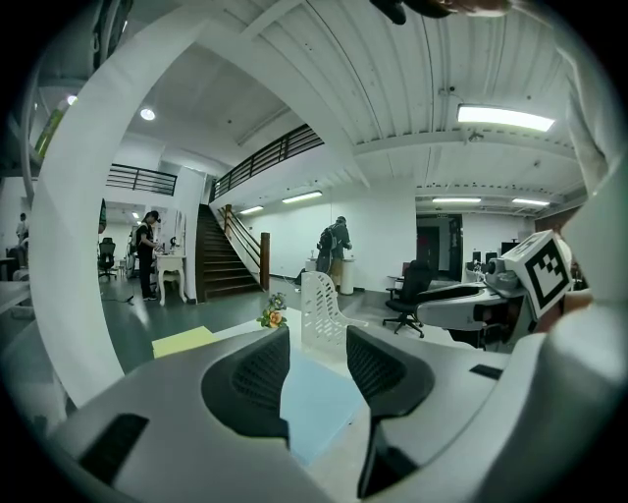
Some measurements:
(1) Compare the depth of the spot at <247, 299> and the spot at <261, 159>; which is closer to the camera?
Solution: spot at <247, 299>
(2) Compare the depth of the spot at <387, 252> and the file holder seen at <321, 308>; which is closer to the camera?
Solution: file holder seen at <321, 308>
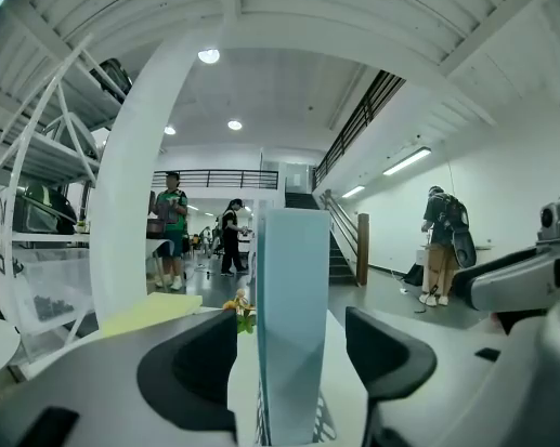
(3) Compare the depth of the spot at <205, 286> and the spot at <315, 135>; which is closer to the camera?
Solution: spot at <205, 286>
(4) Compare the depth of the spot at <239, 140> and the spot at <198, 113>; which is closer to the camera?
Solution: spot at <198, 113>
